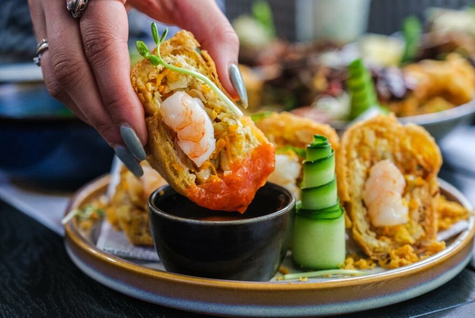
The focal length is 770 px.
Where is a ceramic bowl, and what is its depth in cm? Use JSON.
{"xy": [223, 235], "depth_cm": 34.9}
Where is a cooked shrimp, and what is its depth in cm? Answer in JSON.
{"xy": [189, 125], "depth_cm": 35.2}
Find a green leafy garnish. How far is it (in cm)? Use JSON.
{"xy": [186, 71], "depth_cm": 35.3}
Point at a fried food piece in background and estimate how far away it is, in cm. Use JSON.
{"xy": [414, 193], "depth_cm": 41.6}
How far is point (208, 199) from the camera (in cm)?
35.9
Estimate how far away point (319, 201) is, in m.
0.387
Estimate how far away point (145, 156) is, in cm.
36.2
